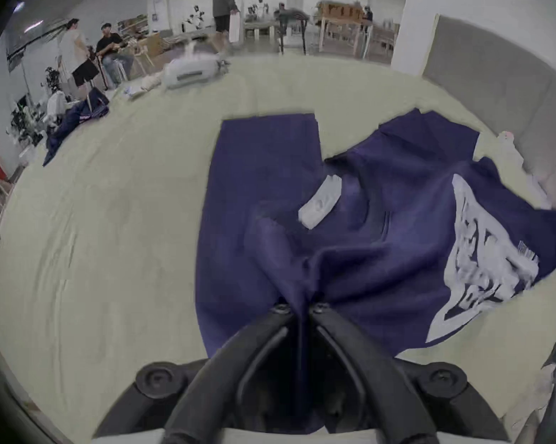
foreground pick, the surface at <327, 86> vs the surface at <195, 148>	the surface at <195, 148>
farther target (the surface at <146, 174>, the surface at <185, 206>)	the surface at <146, 174>
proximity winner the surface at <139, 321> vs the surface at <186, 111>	the surface at <139, 321>
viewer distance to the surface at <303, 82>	42 cm
